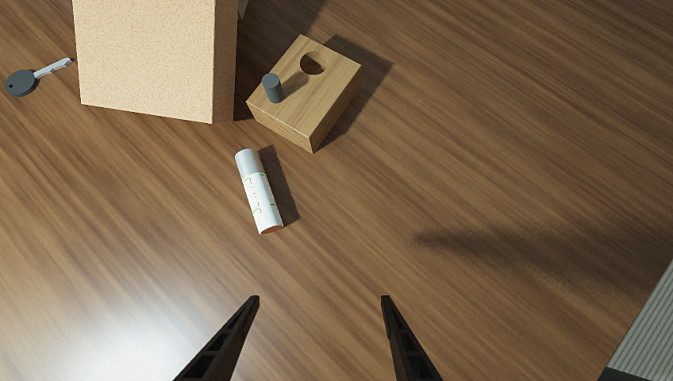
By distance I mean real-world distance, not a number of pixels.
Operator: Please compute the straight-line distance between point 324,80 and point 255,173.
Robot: Approx. 8.9 centimetres.
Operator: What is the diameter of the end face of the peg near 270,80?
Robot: Approx. 1.3 centimetres.
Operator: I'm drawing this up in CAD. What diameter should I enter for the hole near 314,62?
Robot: Approx. 2.3 centimetres.
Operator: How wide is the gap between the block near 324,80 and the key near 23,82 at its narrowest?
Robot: Approx. 18.9 centimetres.
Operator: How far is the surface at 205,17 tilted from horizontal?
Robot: Approx. 32 deg.
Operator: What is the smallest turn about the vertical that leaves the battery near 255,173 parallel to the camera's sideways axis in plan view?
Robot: Approx. 68 deg.
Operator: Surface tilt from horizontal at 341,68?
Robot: Approx. 0 deg.
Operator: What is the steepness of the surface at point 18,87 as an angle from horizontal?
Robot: Approx. 0 deg.
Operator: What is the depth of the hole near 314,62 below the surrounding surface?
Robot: Approx. 1.6 centimetres.
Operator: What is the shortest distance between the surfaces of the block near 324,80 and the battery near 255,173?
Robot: Approx. 2.4 centimetres.
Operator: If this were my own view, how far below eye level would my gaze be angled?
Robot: Approx. 73 deg.
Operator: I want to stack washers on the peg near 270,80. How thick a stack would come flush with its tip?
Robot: Approx. 1.9 centimetres.
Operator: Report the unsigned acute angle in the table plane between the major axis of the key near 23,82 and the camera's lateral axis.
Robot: Approx. 22 deg.
